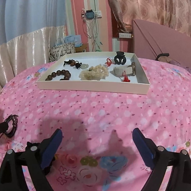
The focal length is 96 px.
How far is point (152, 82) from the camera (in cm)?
26.0
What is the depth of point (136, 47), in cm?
87.4
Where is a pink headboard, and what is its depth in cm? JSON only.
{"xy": [166, 46], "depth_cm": 78.5}
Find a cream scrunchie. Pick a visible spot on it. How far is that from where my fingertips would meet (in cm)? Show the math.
Where the fingertips would meet: at (97, 128), depth ≈ 12.9 cm
Cream scrunchie: at (95, 73), depth ≈ 27.1 cm
Forward = object depth - fingertip depth = 27.1 - 12.9 = 14.2 cm
Right of the fingertips ≈ -0.6 cm
Down from the fingertips ≈ -12.1 cm
Distance = sqrt(forward^2 + right^2 + down^2) = sqrt(14.2^2 + (-0.6)^2 + (-12.1)^2) = 18.7 cm
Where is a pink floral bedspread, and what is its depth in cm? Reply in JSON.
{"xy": [104, 112], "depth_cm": 20.0}
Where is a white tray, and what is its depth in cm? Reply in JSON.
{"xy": [93, 88], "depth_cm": 24.4}
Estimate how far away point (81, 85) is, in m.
0.24
